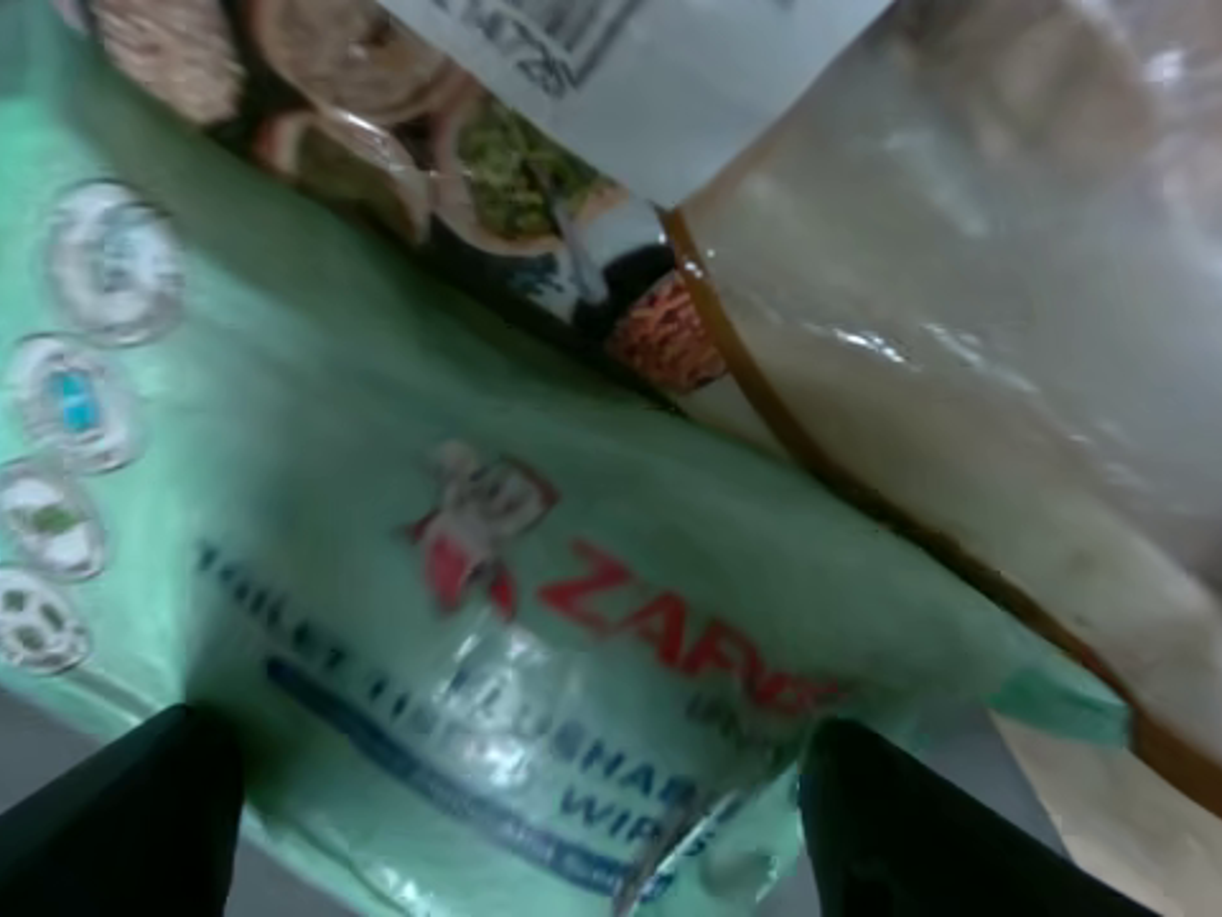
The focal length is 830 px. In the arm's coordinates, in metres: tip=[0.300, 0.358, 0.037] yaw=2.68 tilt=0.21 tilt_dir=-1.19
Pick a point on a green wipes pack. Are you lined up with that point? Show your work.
Green wipes pack: pixel (334, 587)
Going straight down, the gripper lands at: (506, 753)
Gap right in the image ≈ -0.015 m
Gap up in the image ≈ 0.025 m
Image right, in the arm's axes = (cos(yaw), sin(yaw)) = (cos(2.68), sin(2.68)) = (-0.895, 0.445)
Image up, in the arm's axes = (-sin(yaw), cos(yaw)) = (-0.445, -0.895)
Move = gap right × image right + gap up × image up = -0.015 × (-0.895, 0.445) + 0.025 × (-0.445, -0.895) = (0.002, -0.029) m
Target = tip + move = (0.300, 0.358) + (0.002, -0.029) = (0.302, 0.329) m
Length of the move = √(0.002² + (-0.029)²) = 0.029 m
Lined up (within 0.02 m)? 0.029 ≥ 0.02, so no
